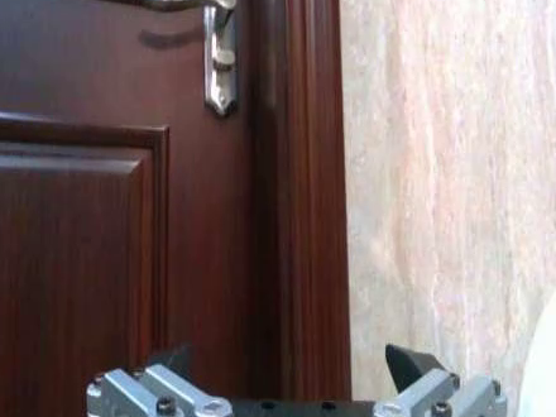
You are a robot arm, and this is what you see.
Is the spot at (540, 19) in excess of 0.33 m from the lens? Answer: yes
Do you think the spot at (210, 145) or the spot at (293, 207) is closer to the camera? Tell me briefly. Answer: The spot at (293, 207) sits closer.
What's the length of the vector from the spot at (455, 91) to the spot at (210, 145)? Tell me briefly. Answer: Close to 0.341 m.
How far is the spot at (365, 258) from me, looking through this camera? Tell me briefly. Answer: The depth is 0.502 m.
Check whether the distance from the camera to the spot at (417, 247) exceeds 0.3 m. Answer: yes
